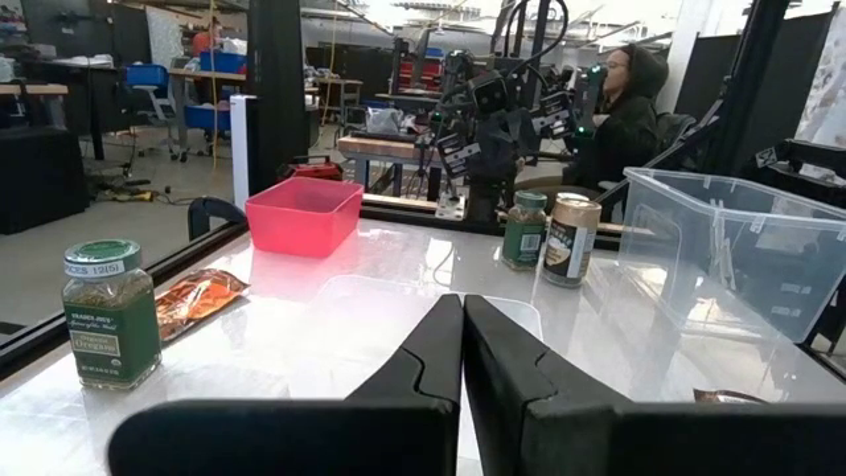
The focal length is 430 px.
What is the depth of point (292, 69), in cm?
313.7
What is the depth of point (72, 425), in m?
0.294
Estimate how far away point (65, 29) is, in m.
3.464
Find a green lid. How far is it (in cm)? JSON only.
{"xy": [103, 258], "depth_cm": 29.1}
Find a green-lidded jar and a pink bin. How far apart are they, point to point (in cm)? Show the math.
Green-lidded jar: at (107, 295), depth ≈ 29.7 cm
Pink bin: at (304, 230), depth ≈ 57.9 cm
Difference in the image plane ≈ 7.9 cm
Depth difference = 57.9 - 29.7 = 28.2 cm
Straight-line distance = sqrt(difference in the image plane^2 + depth difference^2) = sqrt(7.9^2 + 28.2^2) = 29.3 cm
